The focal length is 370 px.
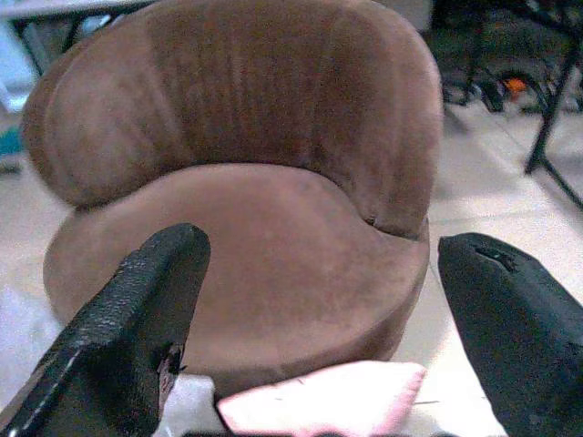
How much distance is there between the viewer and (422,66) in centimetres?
59.4

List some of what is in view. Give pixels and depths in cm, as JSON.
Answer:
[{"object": "pink pillow", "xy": [328, 401], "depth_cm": 47.9}]

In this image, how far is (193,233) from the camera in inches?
3.72

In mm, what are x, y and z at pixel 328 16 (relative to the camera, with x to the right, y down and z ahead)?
(66, -387, 713)

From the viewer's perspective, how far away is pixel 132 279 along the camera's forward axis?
6.9cm

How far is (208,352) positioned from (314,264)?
0.21 metres

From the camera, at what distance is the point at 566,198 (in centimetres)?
120.4

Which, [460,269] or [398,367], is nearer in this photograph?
[460,269]

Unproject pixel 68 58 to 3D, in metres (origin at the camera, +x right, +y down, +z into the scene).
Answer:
(-0.468, -0.331, 0.769)

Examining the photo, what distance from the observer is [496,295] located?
77 millimetres

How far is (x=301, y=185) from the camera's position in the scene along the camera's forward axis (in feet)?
2.62

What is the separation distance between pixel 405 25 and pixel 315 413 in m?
0.64

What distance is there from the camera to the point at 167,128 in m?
0.85

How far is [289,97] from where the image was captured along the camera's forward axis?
30.64 inches

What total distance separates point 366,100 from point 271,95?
9.48 inches

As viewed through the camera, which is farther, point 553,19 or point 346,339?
point 553,19

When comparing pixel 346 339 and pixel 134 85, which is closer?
pixel 346 339

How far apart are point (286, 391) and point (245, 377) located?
65 millimetres
